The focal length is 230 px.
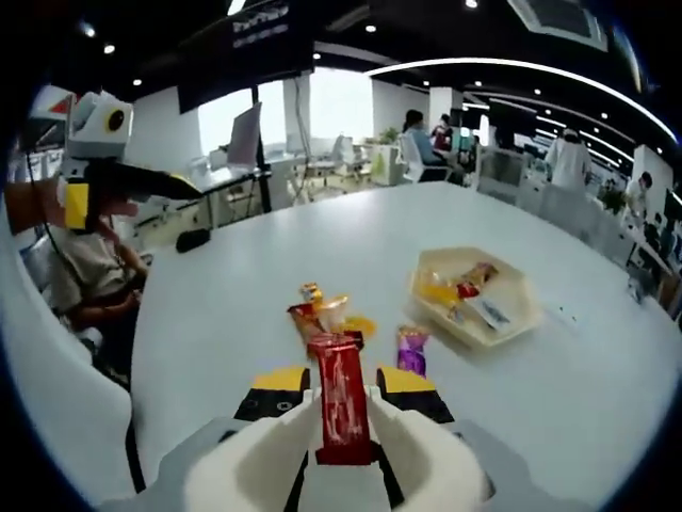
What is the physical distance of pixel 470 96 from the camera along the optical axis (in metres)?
4.31

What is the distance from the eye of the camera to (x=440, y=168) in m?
1.96

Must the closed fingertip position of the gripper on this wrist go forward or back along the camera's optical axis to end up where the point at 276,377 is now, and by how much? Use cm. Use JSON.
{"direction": "back", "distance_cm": 3.7}

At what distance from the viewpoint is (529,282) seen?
0.887 ft

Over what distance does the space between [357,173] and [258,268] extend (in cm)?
429.9

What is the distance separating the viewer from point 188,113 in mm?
2606

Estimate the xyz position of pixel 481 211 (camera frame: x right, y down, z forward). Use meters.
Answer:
(0.446, -0.172, 0.631)

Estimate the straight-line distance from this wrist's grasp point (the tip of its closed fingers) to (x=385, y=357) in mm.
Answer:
113

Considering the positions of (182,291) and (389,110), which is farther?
(389,110)

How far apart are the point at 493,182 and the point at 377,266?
5.824 feet

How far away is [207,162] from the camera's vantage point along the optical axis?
1.87 m

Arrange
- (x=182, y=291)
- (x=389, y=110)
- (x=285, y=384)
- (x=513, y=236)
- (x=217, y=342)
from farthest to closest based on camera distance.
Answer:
(x=389, y=110), (x=513, y=236), (x=182, y=291), (x=217, y=342), (x=285, y=384)

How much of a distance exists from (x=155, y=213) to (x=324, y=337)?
14.978ft

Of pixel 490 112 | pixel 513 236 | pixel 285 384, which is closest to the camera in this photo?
pixel 285 384

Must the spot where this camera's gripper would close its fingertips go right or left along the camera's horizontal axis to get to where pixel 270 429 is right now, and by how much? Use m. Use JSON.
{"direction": "left", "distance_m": 0.033}

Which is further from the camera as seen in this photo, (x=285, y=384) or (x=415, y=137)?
(x=415, y=137)

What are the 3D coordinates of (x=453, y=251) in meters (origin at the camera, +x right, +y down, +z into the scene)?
(0.185, -0.022, 0.354)

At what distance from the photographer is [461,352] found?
0.22m

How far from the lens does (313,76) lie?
360.5cm

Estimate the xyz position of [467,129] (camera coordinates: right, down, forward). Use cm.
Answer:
(200.3, -220.7, 282.5)

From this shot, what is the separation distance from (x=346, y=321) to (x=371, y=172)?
416.8 cm

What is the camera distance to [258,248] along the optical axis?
1.428 feet

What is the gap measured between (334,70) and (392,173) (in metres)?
3.00

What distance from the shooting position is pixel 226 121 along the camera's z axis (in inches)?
121.69

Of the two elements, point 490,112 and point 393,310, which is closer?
point 393,310

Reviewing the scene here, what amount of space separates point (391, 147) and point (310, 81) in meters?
2.52

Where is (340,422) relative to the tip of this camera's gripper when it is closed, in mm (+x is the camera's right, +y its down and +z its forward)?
(-14, 25, -34)
